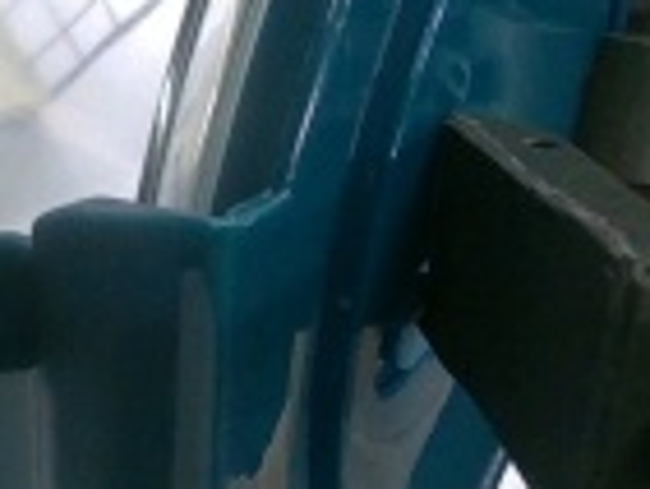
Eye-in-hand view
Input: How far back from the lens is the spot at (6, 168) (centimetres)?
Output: I'd say 12.5 centimetres.
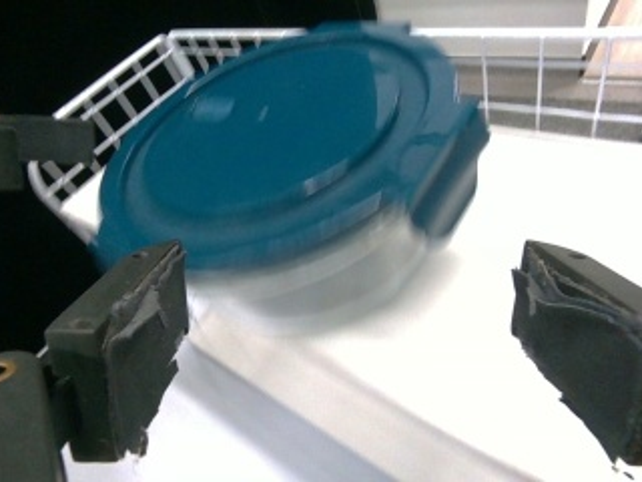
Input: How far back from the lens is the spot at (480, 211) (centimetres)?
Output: I'd say 44.6 centimetres.
